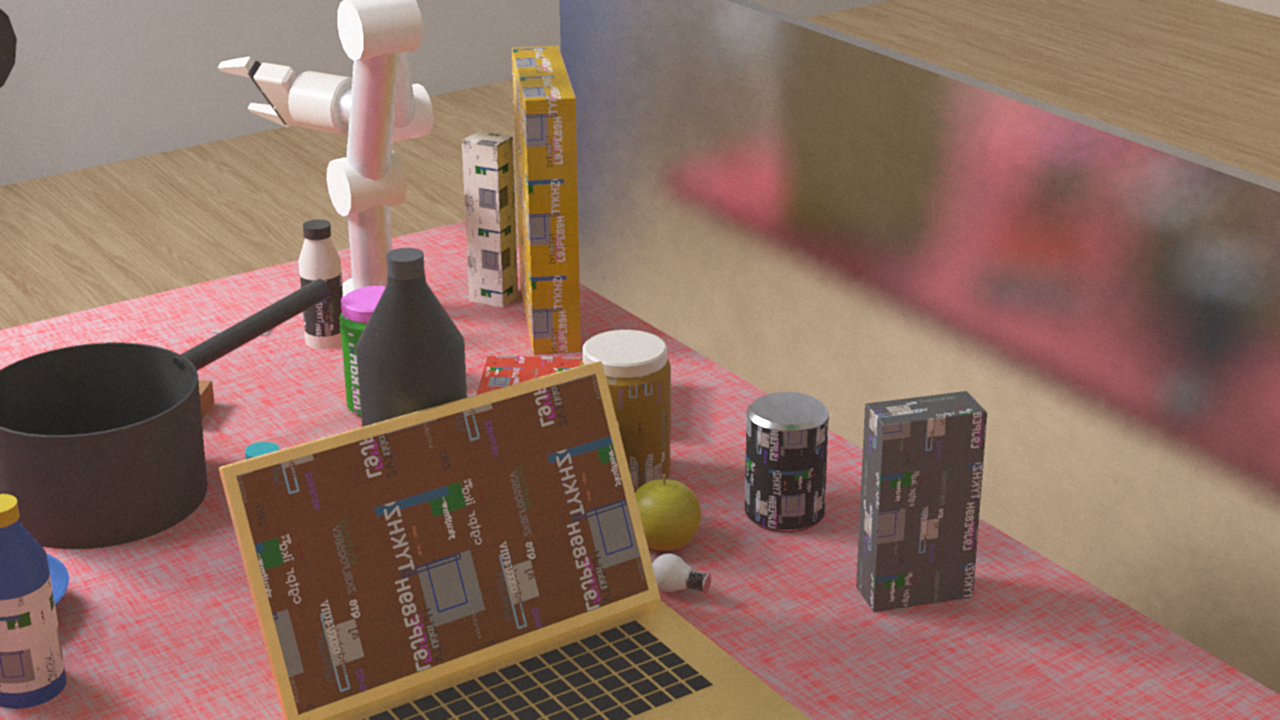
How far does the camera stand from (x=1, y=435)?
1.69 metres

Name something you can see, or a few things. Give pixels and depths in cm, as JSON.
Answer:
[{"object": "pot", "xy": [122, 463], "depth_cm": 169.8}, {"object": "box", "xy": [920, 500], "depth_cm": 158.3}]

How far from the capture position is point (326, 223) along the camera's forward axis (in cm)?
207.3

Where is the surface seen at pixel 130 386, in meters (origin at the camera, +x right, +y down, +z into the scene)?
(-0.496, 0.026, 1.866)

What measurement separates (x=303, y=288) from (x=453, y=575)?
1.583ft

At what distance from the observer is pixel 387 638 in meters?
1.50

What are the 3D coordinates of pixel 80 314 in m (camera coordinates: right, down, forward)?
(-0.642, -0.052, 2.200)

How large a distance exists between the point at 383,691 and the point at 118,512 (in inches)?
14.49

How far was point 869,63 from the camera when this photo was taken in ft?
6.45

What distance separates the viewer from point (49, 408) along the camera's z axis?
185.0 centimetres

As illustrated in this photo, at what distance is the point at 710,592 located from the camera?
165.0 cm

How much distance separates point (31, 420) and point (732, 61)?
2.809 ft

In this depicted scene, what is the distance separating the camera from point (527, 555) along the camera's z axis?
1.56 m

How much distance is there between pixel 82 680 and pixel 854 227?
0.94 meters

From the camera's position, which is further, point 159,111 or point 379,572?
point 159,111

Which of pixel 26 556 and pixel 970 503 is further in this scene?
pixel 970 503

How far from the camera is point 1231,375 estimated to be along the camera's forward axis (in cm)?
166.3

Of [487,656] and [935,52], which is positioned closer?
[487,656]
